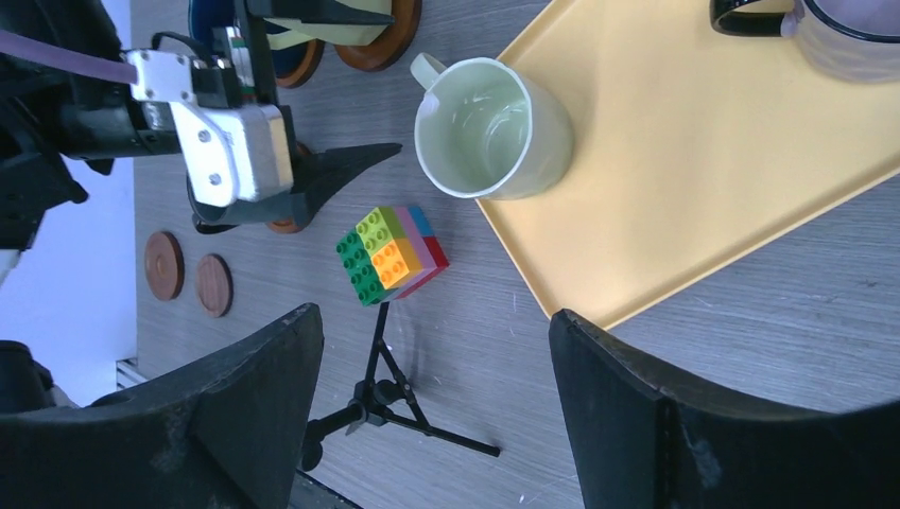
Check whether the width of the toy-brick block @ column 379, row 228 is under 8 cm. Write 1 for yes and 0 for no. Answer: 1
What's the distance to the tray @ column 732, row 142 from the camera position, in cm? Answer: About 28.6 cm from the camera.
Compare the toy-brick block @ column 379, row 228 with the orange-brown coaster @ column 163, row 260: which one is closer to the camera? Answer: Closer: the toy-brick block
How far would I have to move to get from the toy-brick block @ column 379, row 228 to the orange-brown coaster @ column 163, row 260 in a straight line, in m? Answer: Estimated: 0.507 m.
